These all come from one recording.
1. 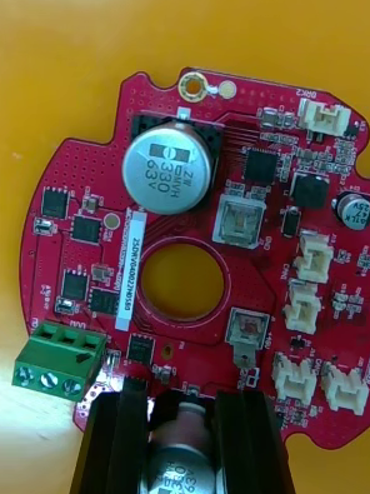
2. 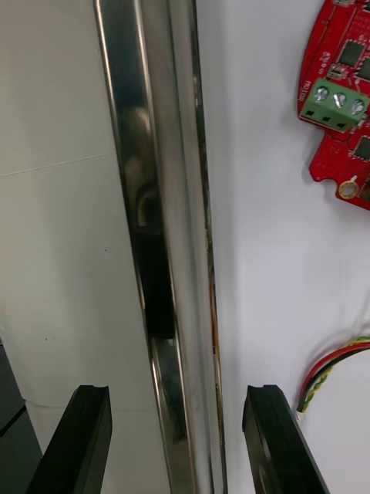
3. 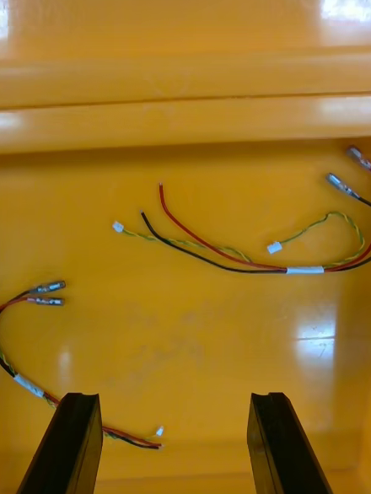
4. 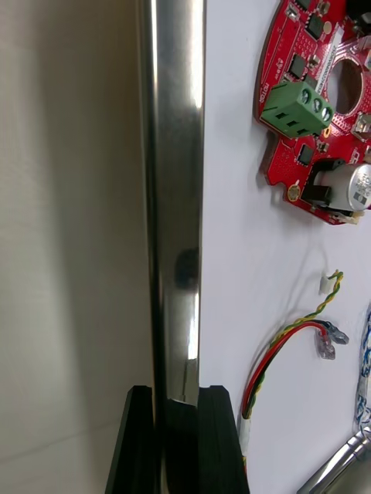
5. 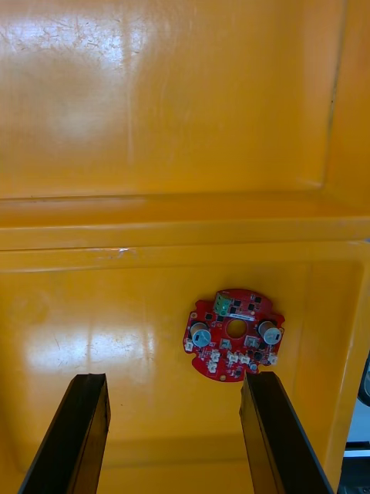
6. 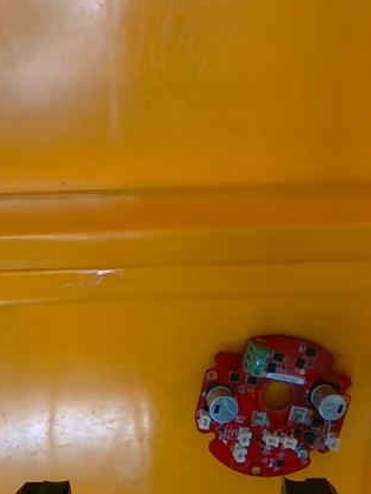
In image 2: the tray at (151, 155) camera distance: 3.2 inches
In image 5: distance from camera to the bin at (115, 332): 11.0 inches
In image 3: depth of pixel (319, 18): 6.5 inches
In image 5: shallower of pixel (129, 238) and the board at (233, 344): pixel (129, 238)
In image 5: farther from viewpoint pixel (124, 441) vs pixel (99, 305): pixel (124, 441)
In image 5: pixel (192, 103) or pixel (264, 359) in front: pixel (192, 103)
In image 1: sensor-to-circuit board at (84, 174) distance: 4.2 inches
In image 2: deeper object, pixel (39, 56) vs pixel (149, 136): pixel (39, 56)
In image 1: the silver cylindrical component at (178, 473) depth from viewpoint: 4.0 inches
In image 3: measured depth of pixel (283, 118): 4.8 inches
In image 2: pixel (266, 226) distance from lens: 4.5 inches
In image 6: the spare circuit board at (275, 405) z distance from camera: 10.8 inches
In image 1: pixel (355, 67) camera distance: 4.1 inches
